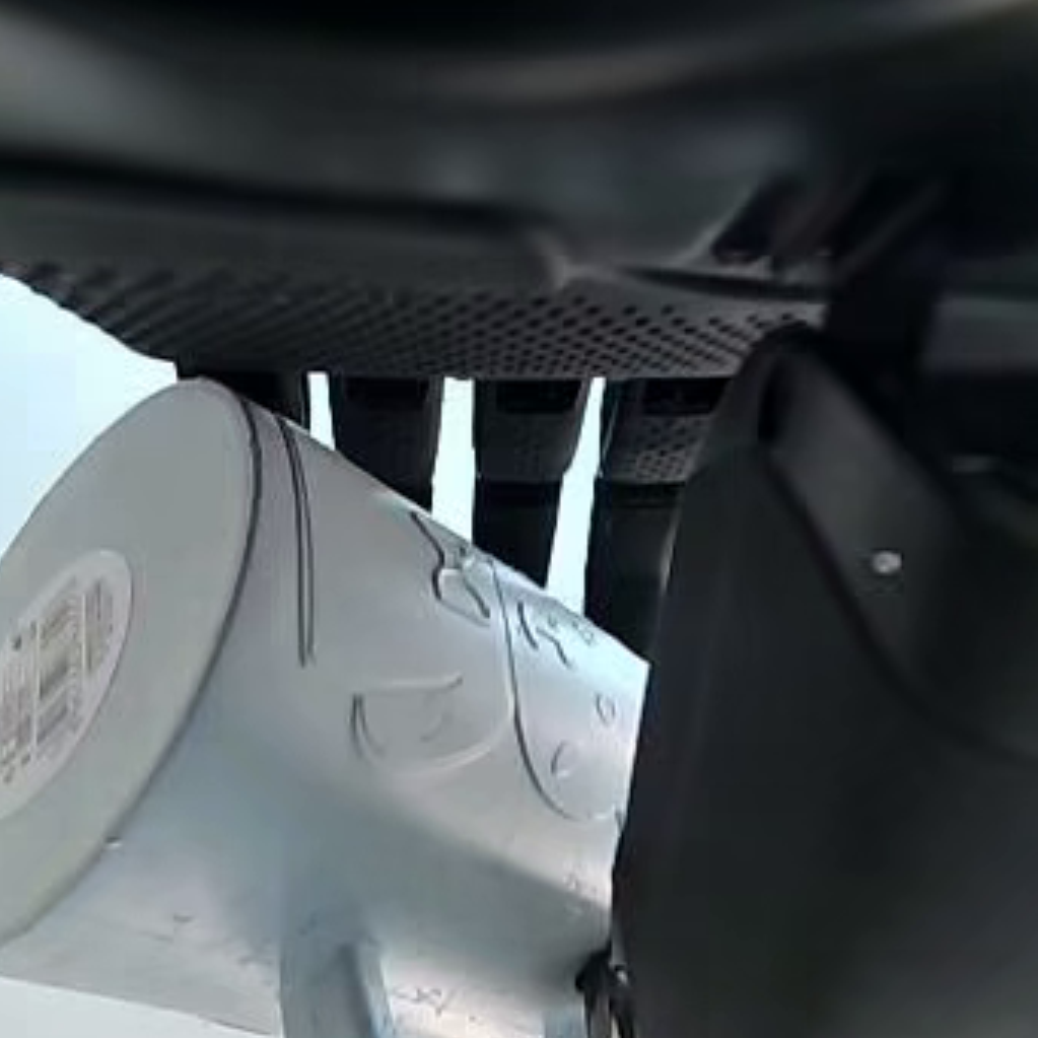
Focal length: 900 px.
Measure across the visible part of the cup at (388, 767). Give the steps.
Actual size ~ 5.4 cm
Opposite edges: (236, 1026), (507, 568)
Size in the image = sqrt((507 - 236)**2 + (1026 - 568)**2) = 532 px
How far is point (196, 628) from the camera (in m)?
0.07
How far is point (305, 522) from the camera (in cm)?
8.2
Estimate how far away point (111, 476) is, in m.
0.10
